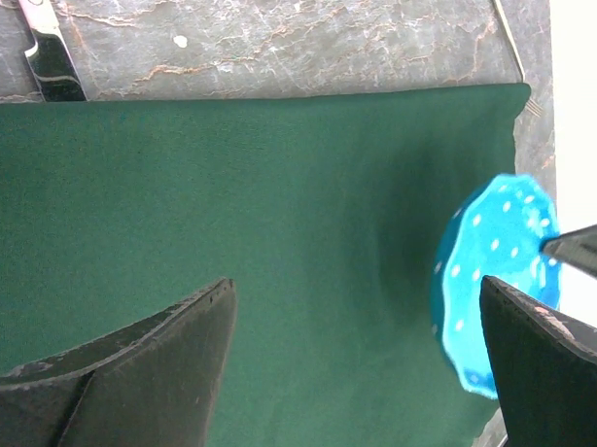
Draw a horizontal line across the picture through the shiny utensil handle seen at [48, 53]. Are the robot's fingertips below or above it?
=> Below.
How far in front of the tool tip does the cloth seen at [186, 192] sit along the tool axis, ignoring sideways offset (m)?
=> 0.089 m.
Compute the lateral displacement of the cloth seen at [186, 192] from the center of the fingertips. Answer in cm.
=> Left 9.7 cm.
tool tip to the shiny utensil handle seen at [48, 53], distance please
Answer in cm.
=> 18.4 cm.
